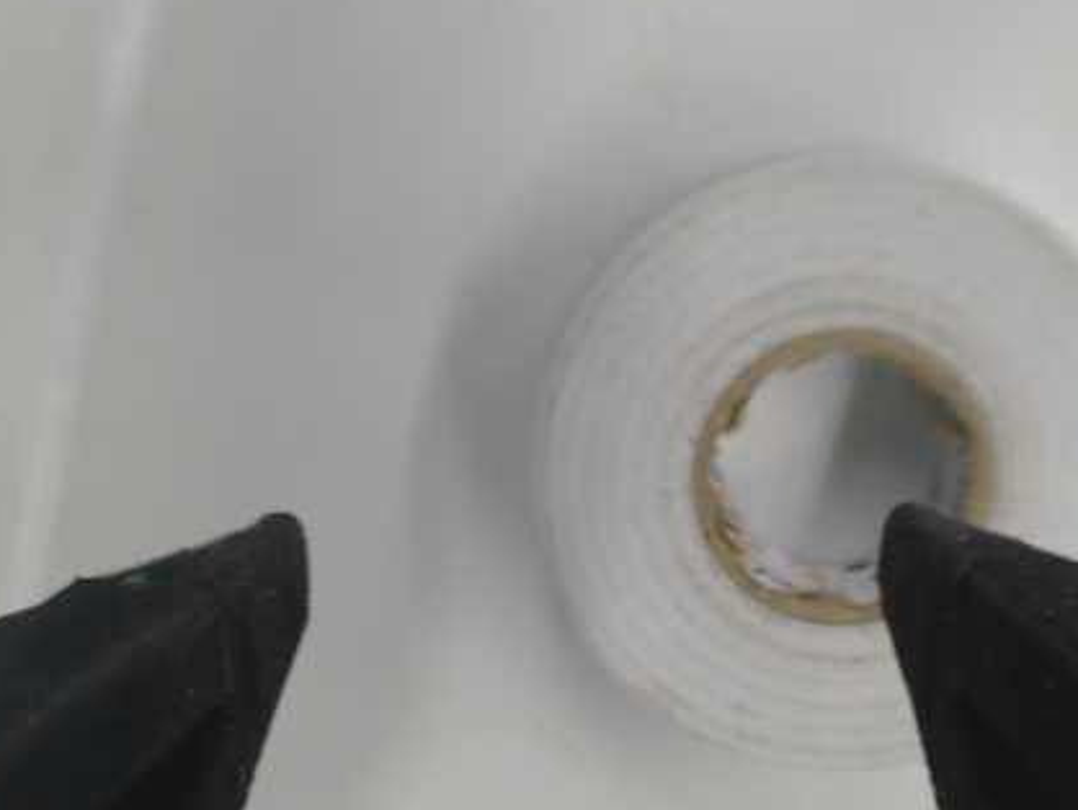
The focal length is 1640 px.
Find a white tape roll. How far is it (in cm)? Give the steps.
Position in the image: (978, 336)
Edges: (604, 656), (1056, 238)
Span in the image = √((1056 − 604)² + (656 − 238)²) = 616 px
Real span ≈ 7.6 cm
Distance = focal length × real span ÷ span in the image = 1640 × 7.6 ÷ 616 = 20.2 cm
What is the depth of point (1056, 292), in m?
0.20
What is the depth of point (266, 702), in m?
0.15
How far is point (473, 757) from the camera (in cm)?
23.3
